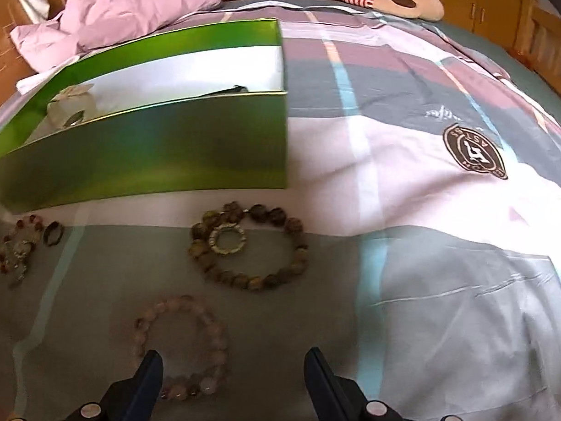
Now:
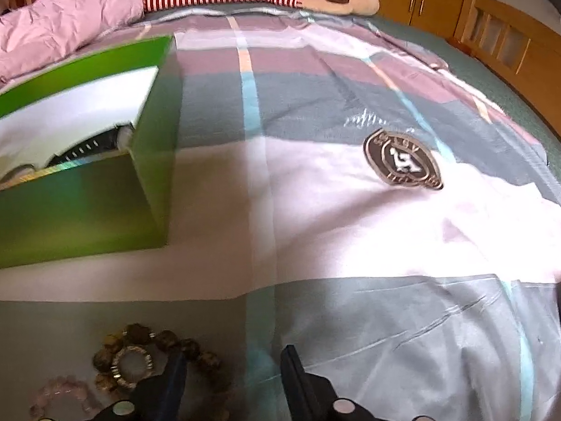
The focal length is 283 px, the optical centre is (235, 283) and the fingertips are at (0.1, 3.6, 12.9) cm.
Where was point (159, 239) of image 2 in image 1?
[279, 182]
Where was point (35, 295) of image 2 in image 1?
[149, 220]
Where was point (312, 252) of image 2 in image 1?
[408, 210]
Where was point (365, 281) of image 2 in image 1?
[451, 239]
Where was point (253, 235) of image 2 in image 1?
[361, 191]
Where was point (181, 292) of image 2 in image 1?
[303, 226]
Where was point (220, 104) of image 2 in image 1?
[317, 86]
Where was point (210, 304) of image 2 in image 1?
[330, 239]
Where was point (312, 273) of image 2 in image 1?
[411, 226]
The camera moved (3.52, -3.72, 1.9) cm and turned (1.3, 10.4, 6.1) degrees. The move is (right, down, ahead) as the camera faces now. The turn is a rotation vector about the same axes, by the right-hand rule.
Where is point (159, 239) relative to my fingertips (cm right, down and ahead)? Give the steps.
In image 1: (279, 182)
Lens distortion: too large to triangulate
Depth ≈ 15.3 cm
Right of the camera ≈ -4.3 cm
Down from the camera ≈ -2.4 cm
Offset = (right, down, depth) - fingertips = (-4.3, -2.4, 15.3) - (0.1, 3.6, 12.9) = (-4.4, -6.0, 2.4) cm
Would closing now pinch that exact spot? no
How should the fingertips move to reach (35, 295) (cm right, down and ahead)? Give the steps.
In image 1: (149, 220)
Lens distortion: too large to triangulate
Depth ≈ 14.9 cm
Right of the camera ≈ -12.9 cm
Down from the camera ≈ 0.8 cm
Offset = (right, down, depth) - fingertips = (-12.9, 0.8, 14.9) - (0.1, 3.6, 12.9) = (-13.0, -2.8, 2.0) cm
Would closing now pinch that exact spot? no
